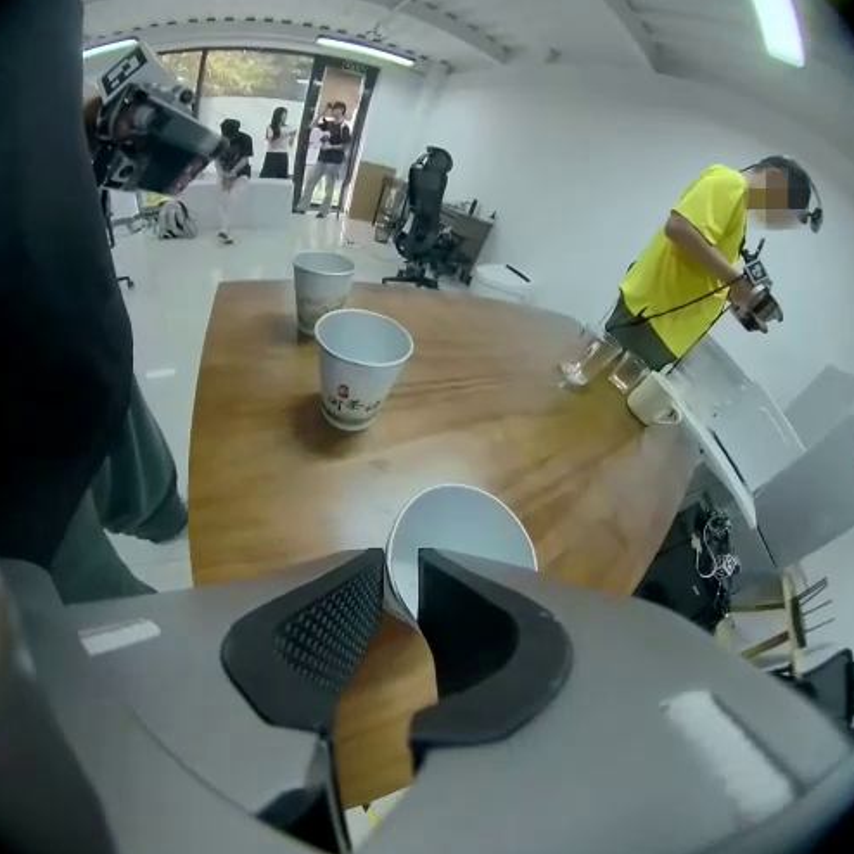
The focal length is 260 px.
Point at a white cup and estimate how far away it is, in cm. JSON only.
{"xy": [363, 346], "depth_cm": 22.4}
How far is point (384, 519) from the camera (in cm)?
19.4
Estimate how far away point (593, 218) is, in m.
1.45
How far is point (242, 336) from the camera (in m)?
0.28
